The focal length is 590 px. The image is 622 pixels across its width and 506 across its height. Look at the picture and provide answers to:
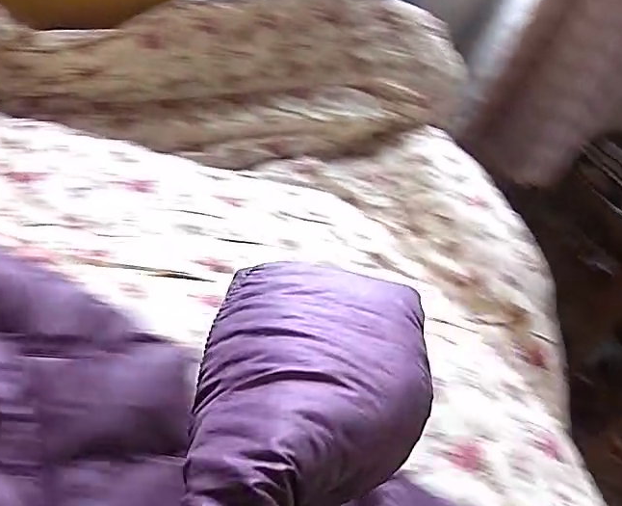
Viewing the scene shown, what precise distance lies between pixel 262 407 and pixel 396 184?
0.77 metres

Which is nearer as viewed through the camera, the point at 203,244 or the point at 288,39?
the point at 203,244

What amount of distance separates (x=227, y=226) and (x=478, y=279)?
1.127 ft

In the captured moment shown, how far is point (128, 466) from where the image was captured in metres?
0.19

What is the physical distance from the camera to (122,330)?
0.24 metres

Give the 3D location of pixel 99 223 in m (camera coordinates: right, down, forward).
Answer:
(-0.161, -0.027, 0.434)

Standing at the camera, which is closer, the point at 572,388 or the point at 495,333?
the point at 495,333

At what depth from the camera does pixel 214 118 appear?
2.710 feet

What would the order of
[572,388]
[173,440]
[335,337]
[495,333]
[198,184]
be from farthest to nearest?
[572,388]
[495,333]
[198,184]
[173,440]
[335,337]

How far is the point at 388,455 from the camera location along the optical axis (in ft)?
0.38

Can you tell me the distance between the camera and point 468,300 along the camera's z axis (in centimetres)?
69.3

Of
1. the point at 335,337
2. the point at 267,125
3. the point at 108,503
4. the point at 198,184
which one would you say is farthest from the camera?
the point at 267,125

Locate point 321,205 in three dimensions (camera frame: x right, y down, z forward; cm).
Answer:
(1.1, -5.2, 64.4)

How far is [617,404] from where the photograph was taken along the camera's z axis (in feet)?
4.56

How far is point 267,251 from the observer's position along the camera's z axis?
498 mm

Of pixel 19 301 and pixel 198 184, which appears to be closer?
pixel 19 301

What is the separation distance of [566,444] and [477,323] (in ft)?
0.89

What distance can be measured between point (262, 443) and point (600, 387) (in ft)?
5.39

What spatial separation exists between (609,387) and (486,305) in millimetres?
1072

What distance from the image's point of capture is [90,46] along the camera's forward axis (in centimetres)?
68.2

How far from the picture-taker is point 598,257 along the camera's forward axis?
1.41 m

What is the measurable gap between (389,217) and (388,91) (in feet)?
0.75

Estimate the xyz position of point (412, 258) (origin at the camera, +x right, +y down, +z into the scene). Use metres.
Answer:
(0.126, 0.005, 0.727)
